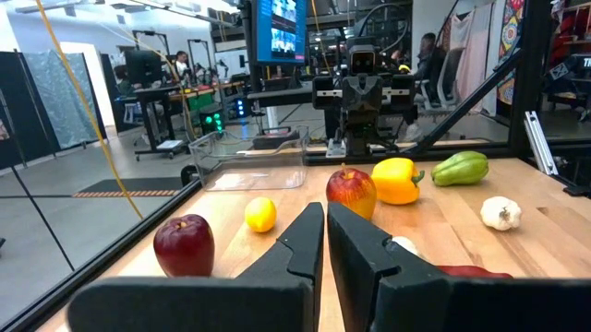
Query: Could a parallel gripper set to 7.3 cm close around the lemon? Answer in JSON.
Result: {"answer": true}
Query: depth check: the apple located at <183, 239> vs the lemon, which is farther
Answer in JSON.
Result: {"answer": "lemon"}
